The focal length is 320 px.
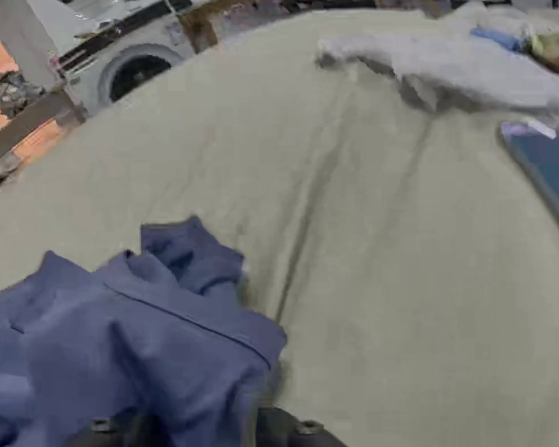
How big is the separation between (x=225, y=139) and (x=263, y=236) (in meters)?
0.174

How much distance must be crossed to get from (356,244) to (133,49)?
5.012 feet

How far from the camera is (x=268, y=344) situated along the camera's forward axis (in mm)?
129

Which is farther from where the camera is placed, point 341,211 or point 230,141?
point 230,141

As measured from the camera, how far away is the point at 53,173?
0.537 metres

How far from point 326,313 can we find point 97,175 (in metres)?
0.406

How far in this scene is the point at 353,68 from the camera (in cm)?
39.8

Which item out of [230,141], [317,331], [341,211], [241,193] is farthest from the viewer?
[230,141]

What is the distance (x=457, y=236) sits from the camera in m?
0.176

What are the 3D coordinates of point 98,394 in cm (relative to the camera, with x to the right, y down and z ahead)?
(-6.8, 6.5, 9.6)

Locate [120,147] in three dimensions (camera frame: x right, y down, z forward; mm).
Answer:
(-253, -134, 475)

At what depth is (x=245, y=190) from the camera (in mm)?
268

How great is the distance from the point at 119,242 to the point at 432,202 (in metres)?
0.261

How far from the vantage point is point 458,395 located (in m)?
0.117

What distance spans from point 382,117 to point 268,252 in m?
0.179

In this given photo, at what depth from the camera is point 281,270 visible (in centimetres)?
19.5

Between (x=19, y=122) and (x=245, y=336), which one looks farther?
(x=19, y=122)

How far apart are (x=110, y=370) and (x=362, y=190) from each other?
0.193 m

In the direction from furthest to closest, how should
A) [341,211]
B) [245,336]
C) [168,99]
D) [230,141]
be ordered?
1. [168,99]
2. [230,141]
3. [341,211]
4. [245,336]

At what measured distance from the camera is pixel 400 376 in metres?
0.131

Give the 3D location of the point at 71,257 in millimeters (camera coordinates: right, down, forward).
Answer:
(-214, 31, 282)

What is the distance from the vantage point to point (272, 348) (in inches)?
5.15

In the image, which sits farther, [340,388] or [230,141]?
[230,141]
